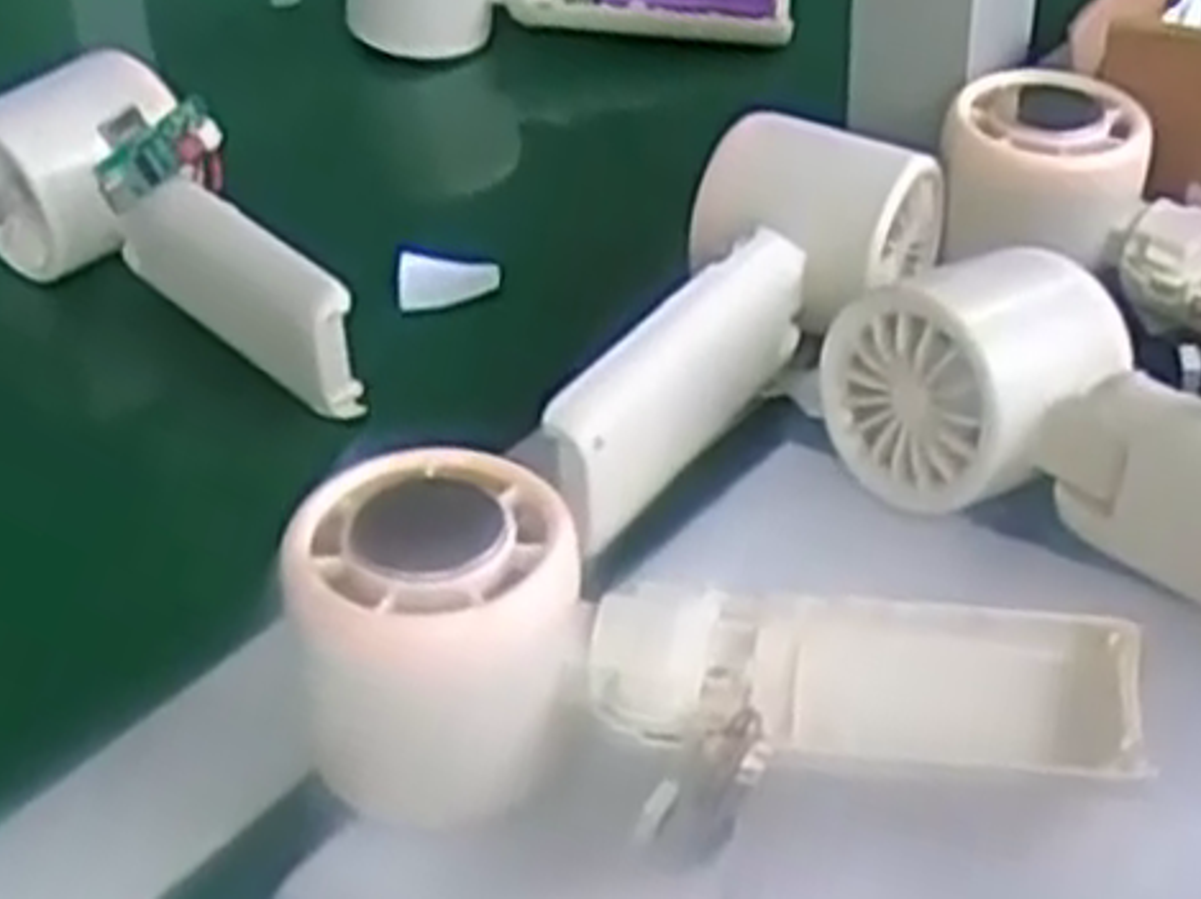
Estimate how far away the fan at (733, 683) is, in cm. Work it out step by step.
Endpoints: (290, 622), (1143, 716)
Physical size ≈ 16.7 cm
Apparent size = √((1143 − 290)² + (716 − 622)²) = 858 px
Focal length ≈ 1820 px
Depth = focal length × physical size ÷ apparent size = 1820 × 16.7 ÷ 858 = 35.4 cm
